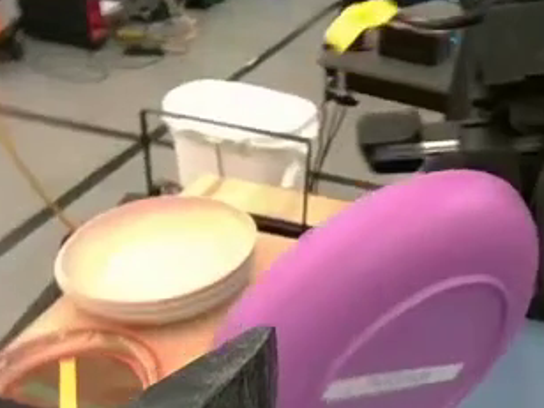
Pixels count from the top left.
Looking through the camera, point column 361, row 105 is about one hundred thirteen centimetres away.
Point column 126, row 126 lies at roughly two hundred ninety-six centimetres from the camera.
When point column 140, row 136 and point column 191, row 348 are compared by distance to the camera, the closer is point column 191, row 348.
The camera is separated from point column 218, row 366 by nine centimetres.
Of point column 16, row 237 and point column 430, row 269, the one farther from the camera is point column 16, row 237.
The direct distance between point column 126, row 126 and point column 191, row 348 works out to two hundred fifty-two centimetres.
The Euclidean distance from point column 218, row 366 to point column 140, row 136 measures two hundred eighty-six centimetres.
